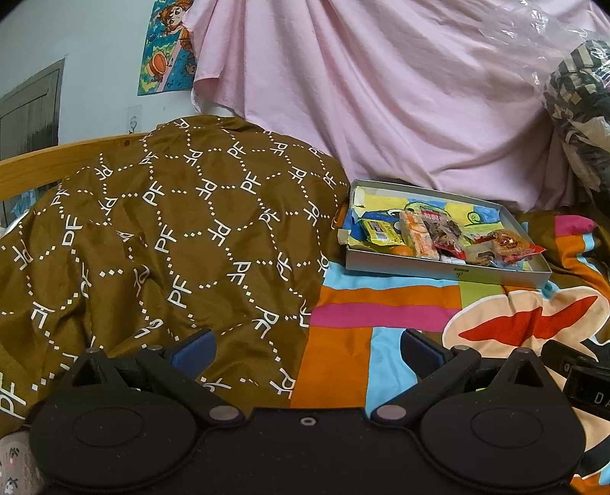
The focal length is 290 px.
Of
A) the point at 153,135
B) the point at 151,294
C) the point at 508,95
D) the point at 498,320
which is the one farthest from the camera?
the point at 508,95

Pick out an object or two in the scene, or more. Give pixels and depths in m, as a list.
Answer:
- orange-and-white wrapped bar (418, 235): 0.408 m
- shallow grey cardboard box lid (450, 270): 0.363 m
- red packet (510, 243): 0.380 m
- small orange fruit (402, 251): 0.378 m
- colourful cartoon bedspread (381, 305): 0.348 m
- yellow packet (381, 229): 0.421 m

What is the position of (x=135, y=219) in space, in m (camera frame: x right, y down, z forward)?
(-0.212, -0.055, 0.302)

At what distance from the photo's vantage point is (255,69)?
1.599 feet

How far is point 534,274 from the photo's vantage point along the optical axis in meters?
0.34

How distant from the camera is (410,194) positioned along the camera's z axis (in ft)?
1.82

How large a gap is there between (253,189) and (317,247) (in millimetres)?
125

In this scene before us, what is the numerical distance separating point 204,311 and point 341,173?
1.154ft

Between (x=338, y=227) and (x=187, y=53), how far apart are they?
61.9 cm

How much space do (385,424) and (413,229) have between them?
40.4cm

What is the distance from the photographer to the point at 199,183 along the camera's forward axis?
36.6 cm

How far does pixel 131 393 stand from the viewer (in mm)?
60

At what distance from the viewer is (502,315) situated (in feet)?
1.06

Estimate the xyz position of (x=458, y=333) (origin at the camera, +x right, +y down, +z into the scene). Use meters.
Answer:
(0.189, 0.088, 0.319)

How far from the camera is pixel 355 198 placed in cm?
53.9

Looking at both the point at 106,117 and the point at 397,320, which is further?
the point at 106,117

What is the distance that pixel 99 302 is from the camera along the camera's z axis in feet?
0.64

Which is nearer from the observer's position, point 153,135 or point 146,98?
point 153,135
